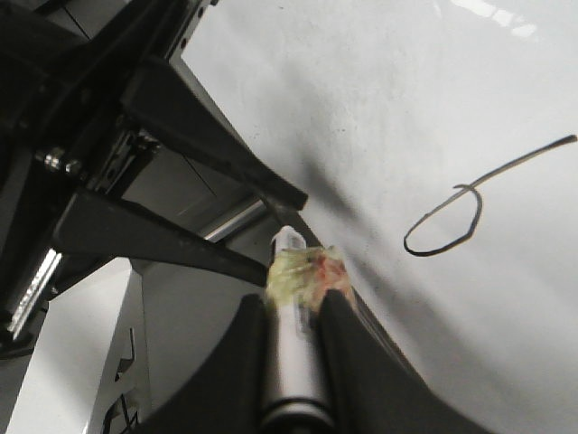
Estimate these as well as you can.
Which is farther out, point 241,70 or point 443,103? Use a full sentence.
Between point 241,70 and point 443,103, the one lying at greater depth is point 241,70.
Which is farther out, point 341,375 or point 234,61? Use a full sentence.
Between point 341,375 and point 234,61, the one lying at greater depth is point 234,61.
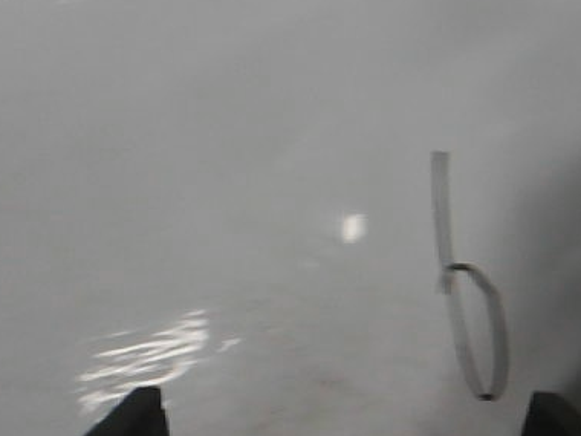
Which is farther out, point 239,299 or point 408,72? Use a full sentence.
Between point 239,299 and point 408,72, the one lying at greater depth is point 408,72.
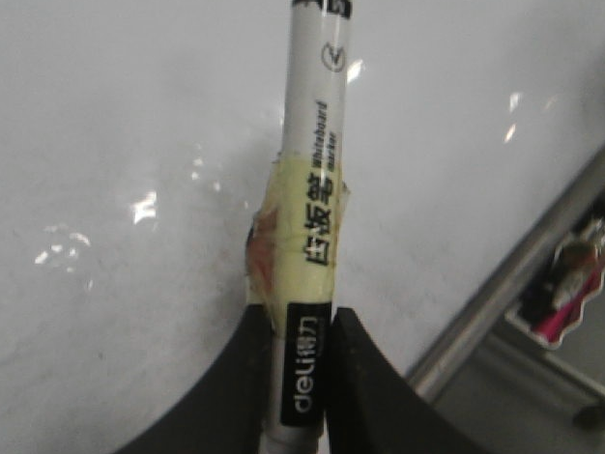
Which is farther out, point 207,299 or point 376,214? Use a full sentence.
Between point 207,299 and point 376,214, the one lying at greater depth is point 376,214.
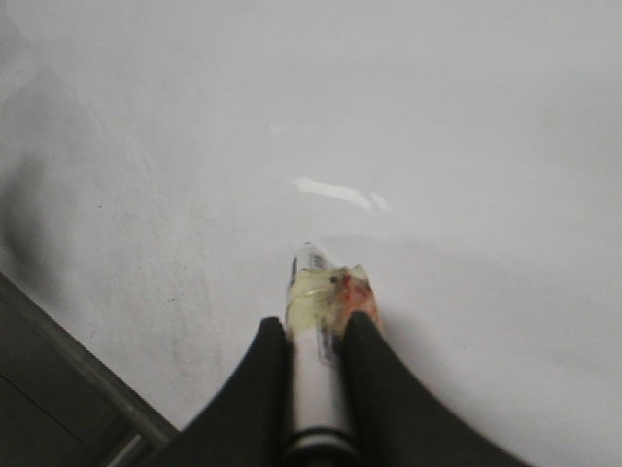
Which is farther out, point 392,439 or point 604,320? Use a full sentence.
Between point 392,439 and point 604,320, the one lying at greater depth is point 604,320.
